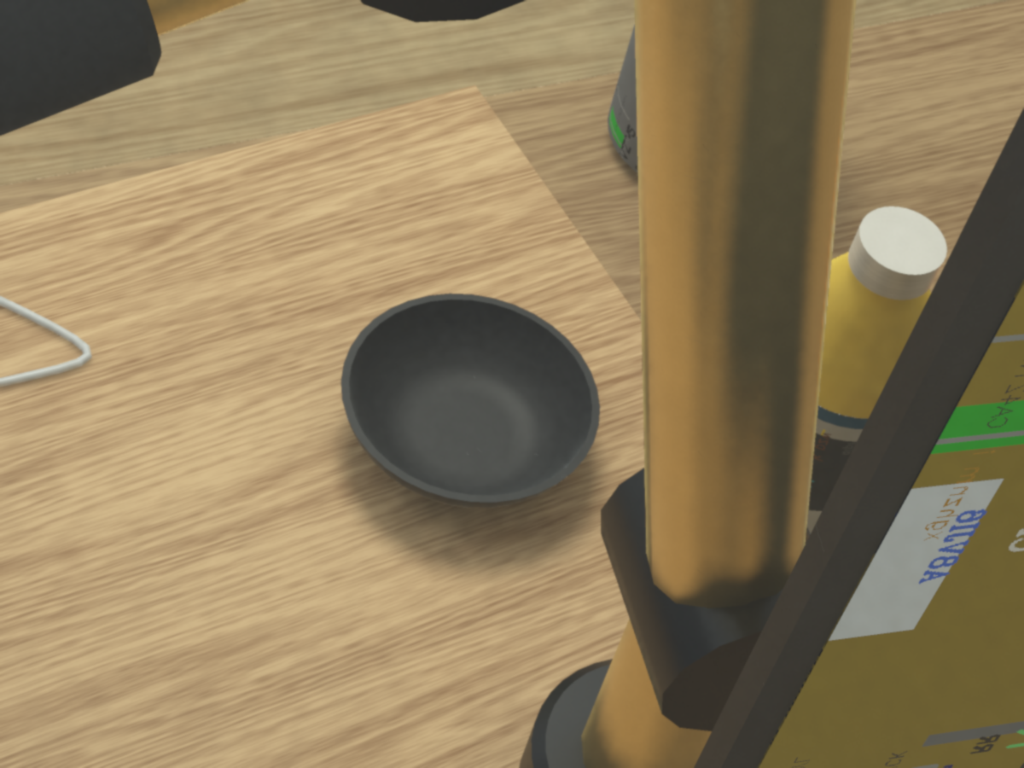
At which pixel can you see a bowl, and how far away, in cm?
(469, 399), 84.9 cm

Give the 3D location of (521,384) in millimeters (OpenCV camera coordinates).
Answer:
(4, 0, 854)

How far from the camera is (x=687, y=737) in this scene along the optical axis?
2.228 feet

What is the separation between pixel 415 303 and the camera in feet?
2.77

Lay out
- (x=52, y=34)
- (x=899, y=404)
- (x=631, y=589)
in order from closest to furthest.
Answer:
(x=899, y=404) < (x=52, y=34) < (x=631, y=589)

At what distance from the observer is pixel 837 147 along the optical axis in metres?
0.48

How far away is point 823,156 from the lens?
472 mm

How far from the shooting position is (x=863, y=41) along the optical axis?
40.35 inches

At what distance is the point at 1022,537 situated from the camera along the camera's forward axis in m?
0.42

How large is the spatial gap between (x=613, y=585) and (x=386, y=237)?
181mm

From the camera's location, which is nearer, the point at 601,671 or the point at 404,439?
the point at 601,671

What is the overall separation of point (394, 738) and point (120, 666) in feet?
0.32

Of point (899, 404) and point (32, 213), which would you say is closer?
point (899, 404)

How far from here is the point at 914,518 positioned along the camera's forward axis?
1.325 feet

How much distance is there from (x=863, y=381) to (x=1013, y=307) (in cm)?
39.9

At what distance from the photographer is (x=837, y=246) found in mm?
941

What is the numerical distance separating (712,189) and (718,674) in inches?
7.86

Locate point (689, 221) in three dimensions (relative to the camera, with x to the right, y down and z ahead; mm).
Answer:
(39, -35, 483)
